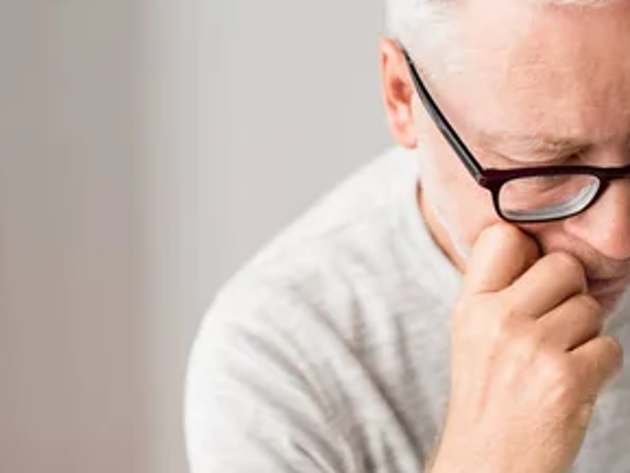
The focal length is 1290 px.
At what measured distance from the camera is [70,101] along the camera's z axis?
73.3 inches

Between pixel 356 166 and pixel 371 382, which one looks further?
pixel 356 166

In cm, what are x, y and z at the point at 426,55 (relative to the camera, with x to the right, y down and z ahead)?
(8, -14, 97)

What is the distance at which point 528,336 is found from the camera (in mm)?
926

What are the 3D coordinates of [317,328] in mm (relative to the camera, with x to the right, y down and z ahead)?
(2, 78, 1093)

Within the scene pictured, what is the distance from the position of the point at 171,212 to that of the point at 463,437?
1.08 m

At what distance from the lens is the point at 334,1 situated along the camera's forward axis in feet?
6.22

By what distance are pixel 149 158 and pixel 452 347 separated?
1000 mm

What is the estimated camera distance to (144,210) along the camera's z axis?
1.95 m

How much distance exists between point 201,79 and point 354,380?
35.3 inches

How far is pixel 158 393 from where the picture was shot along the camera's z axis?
2.08 meters

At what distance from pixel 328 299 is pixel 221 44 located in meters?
0.85

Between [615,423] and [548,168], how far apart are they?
13.9 inches

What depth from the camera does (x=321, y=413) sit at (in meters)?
1.08

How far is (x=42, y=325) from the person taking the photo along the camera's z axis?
2.00 meters

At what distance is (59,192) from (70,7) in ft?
0.92

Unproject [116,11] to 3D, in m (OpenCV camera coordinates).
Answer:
(-0.28, -0.32, 1.83)

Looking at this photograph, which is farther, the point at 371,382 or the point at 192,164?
the point at 192,164

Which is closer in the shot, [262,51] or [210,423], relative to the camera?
[210,423]

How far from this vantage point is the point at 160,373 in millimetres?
2067

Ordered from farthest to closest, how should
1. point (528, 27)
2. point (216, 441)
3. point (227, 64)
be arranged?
1. point (227, 64)
2. point (216, 441)
3. point (528, 27)

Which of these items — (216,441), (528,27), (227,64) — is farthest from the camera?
(227,64)

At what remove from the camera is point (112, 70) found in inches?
73.0
